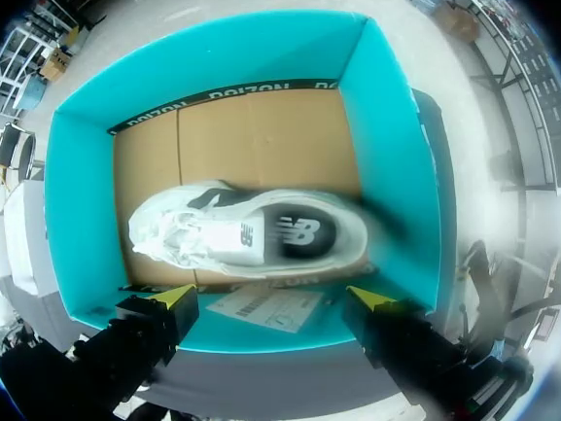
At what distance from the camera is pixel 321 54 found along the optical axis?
190 mm

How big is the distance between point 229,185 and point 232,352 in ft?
0.675

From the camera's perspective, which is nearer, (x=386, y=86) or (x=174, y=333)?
(x=174, y=333)

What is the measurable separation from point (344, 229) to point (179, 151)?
0.249 metres

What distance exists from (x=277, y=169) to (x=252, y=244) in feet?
0.401

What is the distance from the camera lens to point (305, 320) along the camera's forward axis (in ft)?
0.523

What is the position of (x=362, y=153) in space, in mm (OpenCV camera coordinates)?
(107, -75, 247)

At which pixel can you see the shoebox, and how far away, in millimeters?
(397, 173), 176 millimeters

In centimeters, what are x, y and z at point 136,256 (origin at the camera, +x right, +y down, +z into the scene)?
(-23.5, 7.4, 27.0)

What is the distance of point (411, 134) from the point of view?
138 mm

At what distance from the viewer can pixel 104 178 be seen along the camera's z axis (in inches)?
9.54

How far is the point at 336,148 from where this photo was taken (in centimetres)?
27.1

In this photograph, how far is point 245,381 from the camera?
0.278 metres

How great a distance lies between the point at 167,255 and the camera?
7.48 inches

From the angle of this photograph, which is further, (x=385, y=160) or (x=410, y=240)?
(x=385, y=160)

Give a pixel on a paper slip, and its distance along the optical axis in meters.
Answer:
[266, 310], 0.184 meters

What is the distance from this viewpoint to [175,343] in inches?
2.84

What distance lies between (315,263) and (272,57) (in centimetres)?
23.2

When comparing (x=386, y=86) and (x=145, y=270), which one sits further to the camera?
(x=145, y=270)
